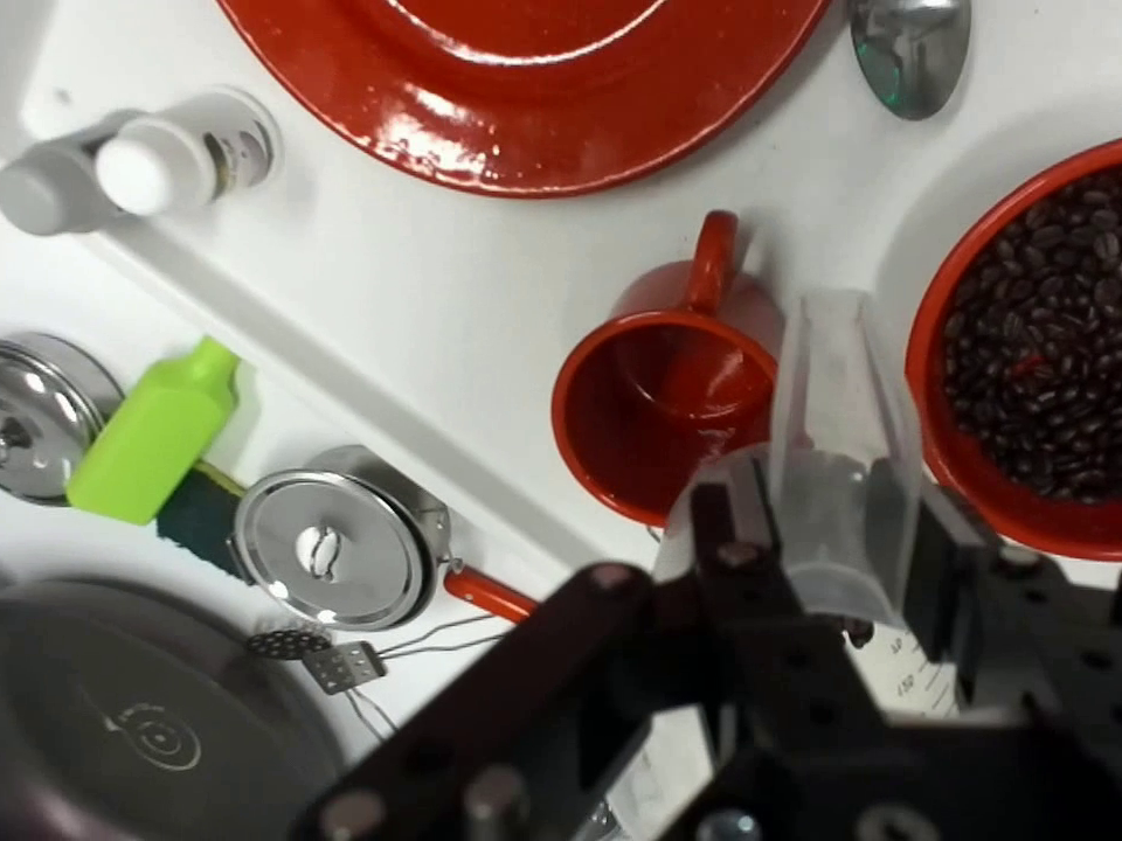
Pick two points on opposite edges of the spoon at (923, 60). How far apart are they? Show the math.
True size ~ 3.7 cm
Opposite edges: (858, 60), (964, 60)
Apparent size = 964 - 858 = 106 px
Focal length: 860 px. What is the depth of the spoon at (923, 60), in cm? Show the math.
Depth = focal length * true size / apparent size = 860 * 3.7 / 106 = 30.0 cm
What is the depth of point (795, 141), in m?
0.343
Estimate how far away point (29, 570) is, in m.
0.529
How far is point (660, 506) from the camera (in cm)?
33.6
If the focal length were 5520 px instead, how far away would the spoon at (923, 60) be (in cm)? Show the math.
Depth = focal length * true size / apparent size = 5520 * 3.7 / 106 = 192.7 cm
